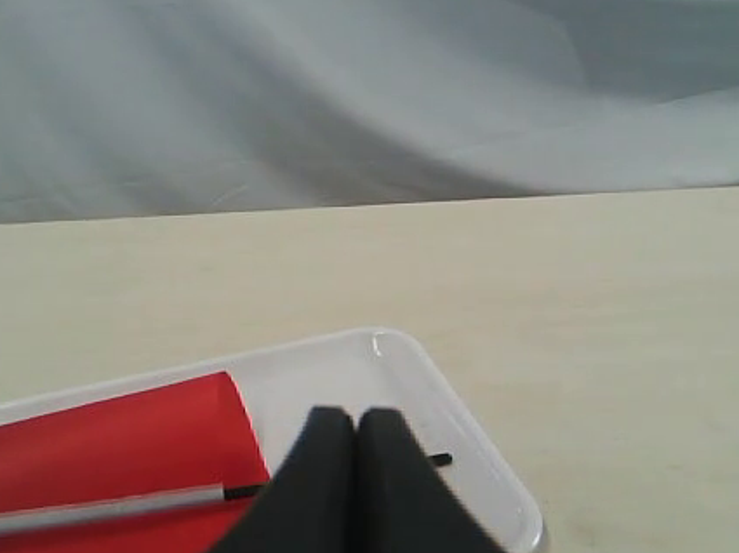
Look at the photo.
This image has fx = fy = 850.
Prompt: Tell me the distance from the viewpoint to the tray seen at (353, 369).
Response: 50.4 cm

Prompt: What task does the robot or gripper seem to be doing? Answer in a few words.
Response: Possibly handling items in a container

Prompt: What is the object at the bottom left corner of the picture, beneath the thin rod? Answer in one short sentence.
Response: It is a bright red object with a smooth surface, but what exactly it is isn't clear.

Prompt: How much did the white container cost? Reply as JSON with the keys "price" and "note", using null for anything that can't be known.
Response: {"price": null, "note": "The photo doesn't show what the container cost."}

